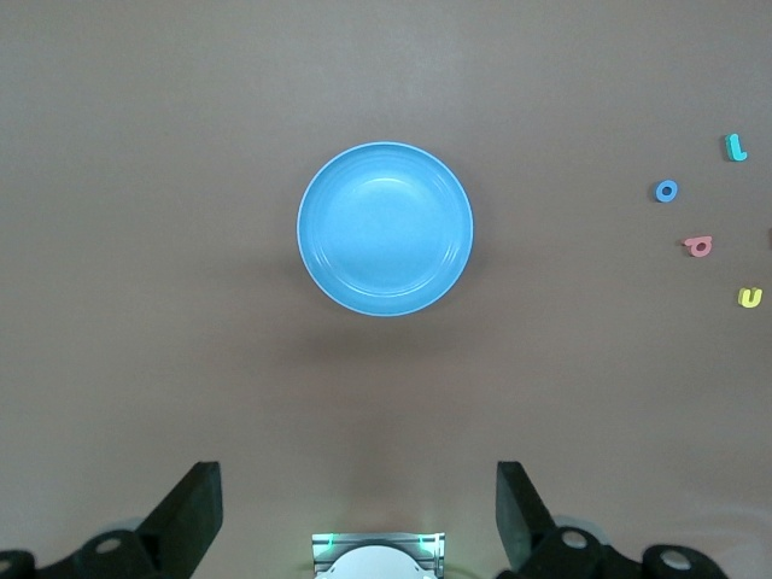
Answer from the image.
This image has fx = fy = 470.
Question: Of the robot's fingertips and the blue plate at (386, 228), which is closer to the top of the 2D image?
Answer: The blue plate at (386, 228) is closer to the top edge than the robot's fingertips.

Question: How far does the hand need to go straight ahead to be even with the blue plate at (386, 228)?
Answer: It's 0.386 metres.

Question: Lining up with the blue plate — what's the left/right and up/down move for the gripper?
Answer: Move 0.006 metres to the right and 0.105 metres up.

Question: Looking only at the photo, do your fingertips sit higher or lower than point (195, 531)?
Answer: In the photo, the fingertips appear higher than point (195, 531).

